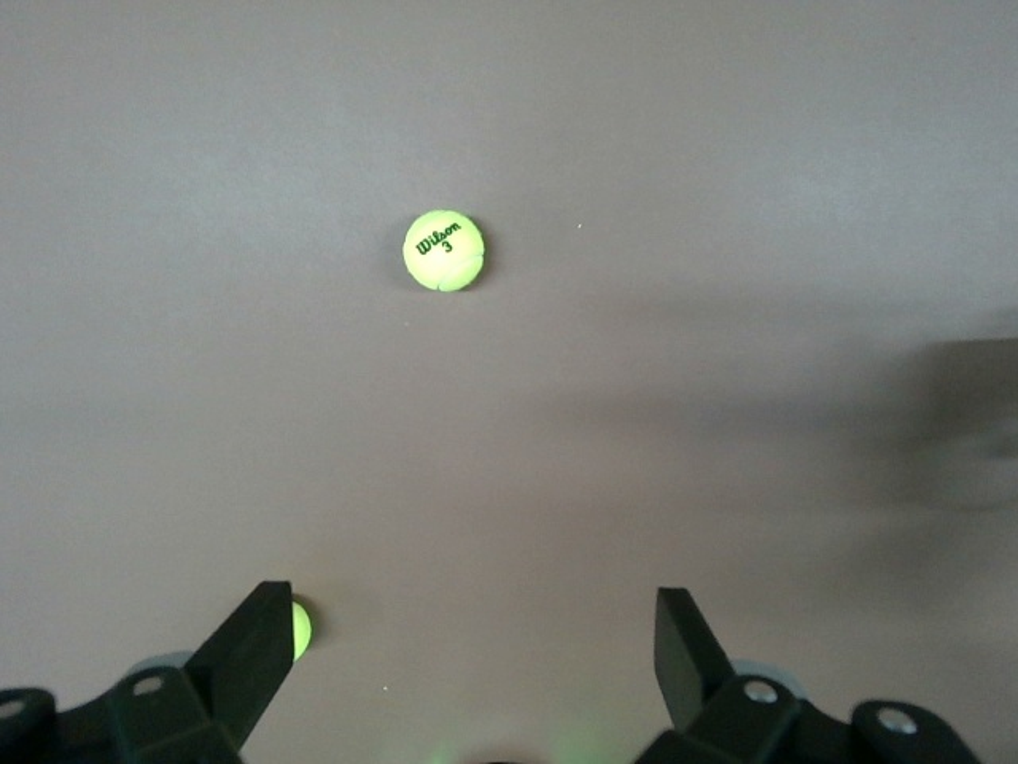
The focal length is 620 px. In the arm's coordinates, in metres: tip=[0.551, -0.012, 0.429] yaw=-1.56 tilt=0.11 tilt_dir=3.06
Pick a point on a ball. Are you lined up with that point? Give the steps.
Ball: at (442, 247)
Going straight down, the gripper lands at: (507, 366)
Gap right in the picture: about -0.050 m
Gap up in the picture: about 0.110 m
Picture right, in the arm's axes = (cos(yaw), sin(yaw)) = (cos(-1.56), sin(-1.56)) = (0.011, -1.000)
Picture up, in the arm's axes = (-sin(yaw), cos(yaw)) = (1.000, 0.011)
Move = gap right * picture right + gap up * picture up = -0.050 * (0.011, -1.000) + 0.110 * (1.000, 0.011) = (0.109, 0.051) m
Goal = tip + move = (0.551, -0.012) + (0.109, 0.051) = (0.660, 0.039) m
Distance to move = sqrt(0.109^2 + 0.051^2) = 0.120 m
Lined up (within 0.02 m)? 0.120 >= 0.02, so no
